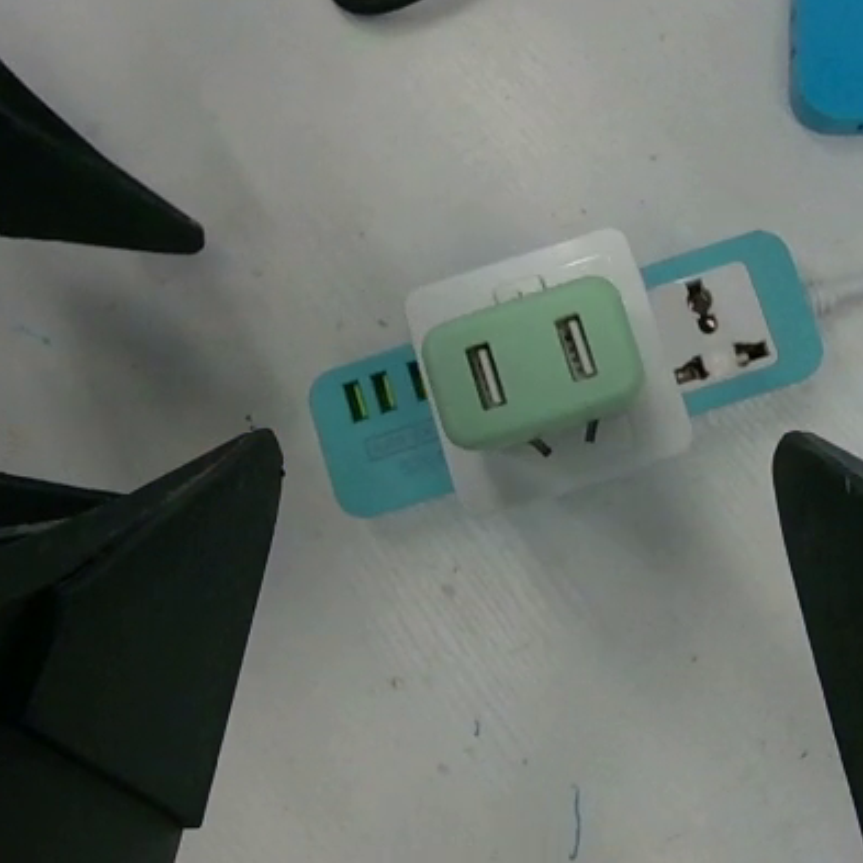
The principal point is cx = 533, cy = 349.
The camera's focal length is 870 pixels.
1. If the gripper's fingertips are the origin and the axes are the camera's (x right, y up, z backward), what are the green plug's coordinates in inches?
(0.1, 0.6, -0.6)
